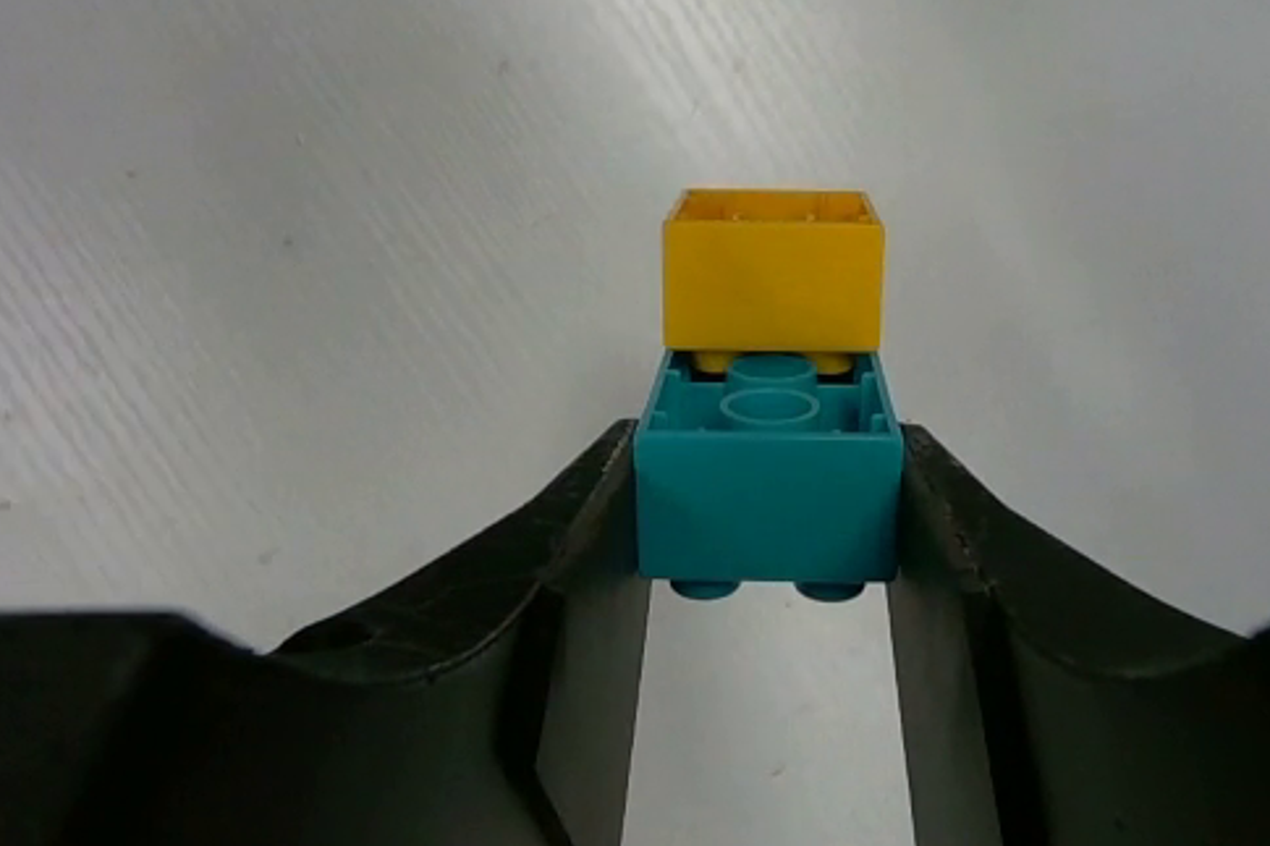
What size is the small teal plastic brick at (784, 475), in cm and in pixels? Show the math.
Physical size: about 3.1 cm
Edge pixels: (637, 473), (899, 477)
Size in pixels = sqrt((899 - 637)^2 + (477 - 473)^2) = 262 px
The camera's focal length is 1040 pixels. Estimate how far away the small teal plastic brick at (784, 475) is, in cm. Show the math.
Distance from the camera = focal length * physical size / size in pixels = 1040 * 3.1 / 262 = 12.3 cm
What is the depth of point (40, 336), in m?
0.242
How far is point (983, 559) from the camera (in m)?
0.093
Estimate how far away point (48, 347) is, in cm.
24.2
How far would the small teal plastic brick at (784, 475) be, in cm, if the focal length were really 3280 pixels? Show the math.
Distance from the camera = focal length * physical size / size in pixels = 3280 * 3.1 / 262 = 38.8 cm
